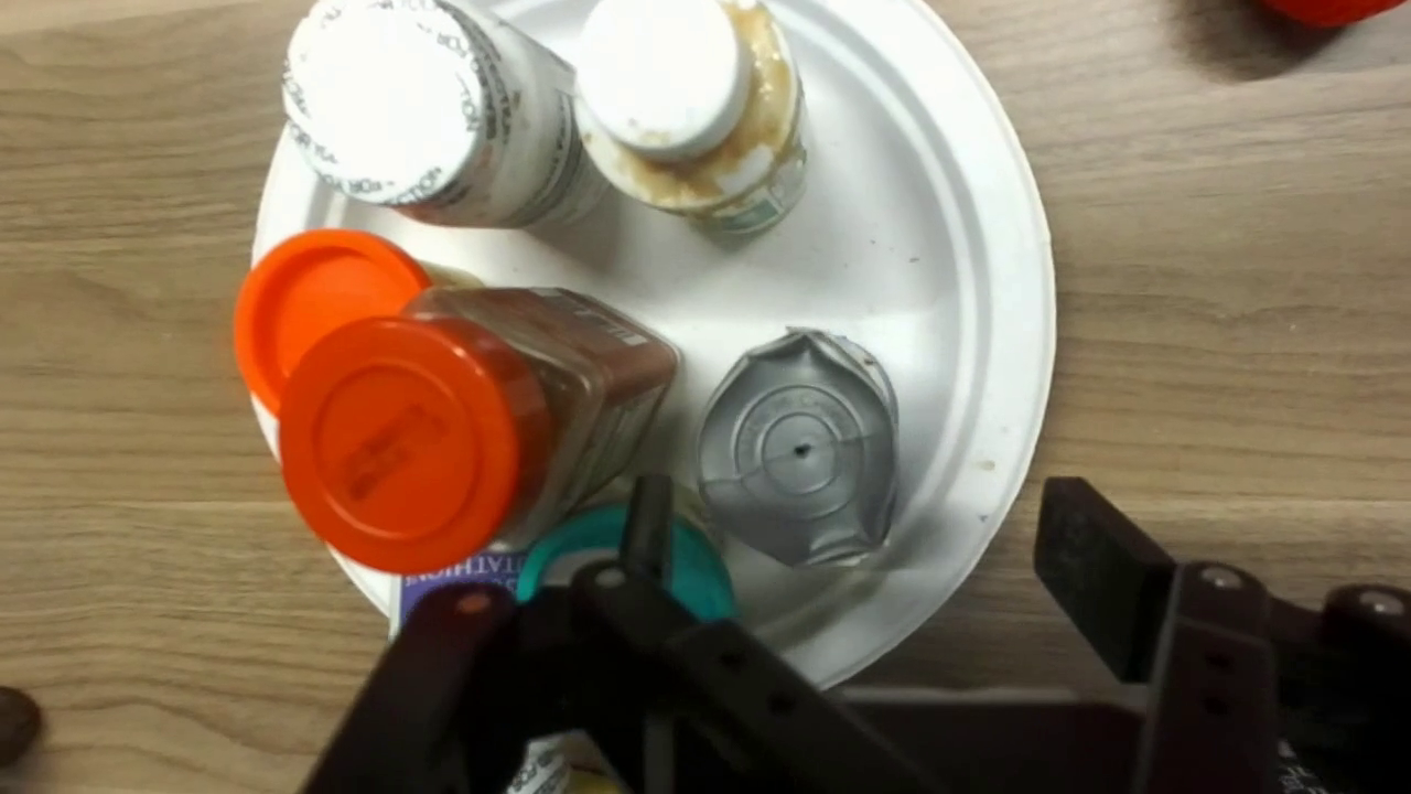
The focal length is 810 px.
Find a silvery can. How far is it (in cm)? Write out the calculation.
Pixel: (796, 450)
Endpoints: (798, 330), (798, 566)
Size in pixels = 566 - 330 = 236 px
Real size: about 4.7 cm
Distance = focal length * real size / size in pixels = 810 * 4.7 / 236 = 16.1 cm
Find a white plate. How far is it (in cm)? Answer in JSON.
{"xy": [904, 263], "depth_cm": 21.5}
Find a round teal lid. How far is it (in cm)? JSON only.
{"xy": [590, 533], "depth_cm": 18.2}
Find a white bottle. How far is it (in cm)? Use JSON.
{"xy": [688, 106], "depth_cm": 12.6}
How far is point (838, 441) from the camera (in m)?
0.16
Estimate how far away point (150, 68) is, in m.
0.25
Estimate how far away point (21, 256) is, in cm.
26.7
